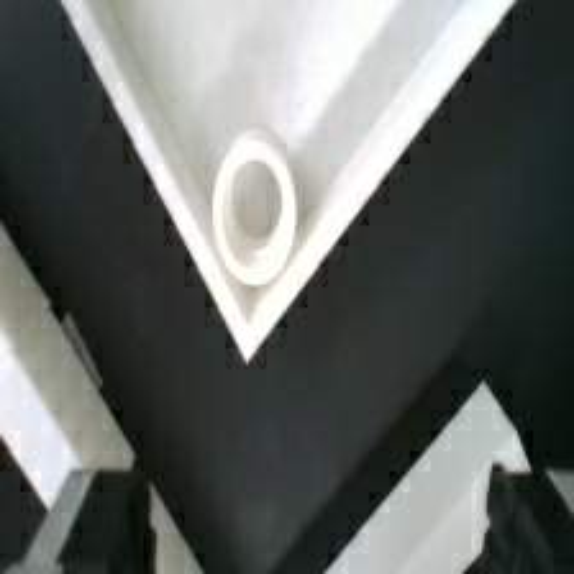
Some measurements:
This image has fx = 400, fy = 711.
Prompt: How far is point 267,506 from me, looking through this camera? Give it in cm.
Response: 21.0 centimeters

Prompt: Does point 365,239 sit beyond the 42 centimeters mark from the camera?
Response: No

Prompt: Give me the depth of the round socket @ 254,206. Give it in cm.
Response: 18.3 centimeters

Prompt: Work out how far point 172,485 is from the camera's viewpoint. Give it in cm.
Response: 20.5 centimeters

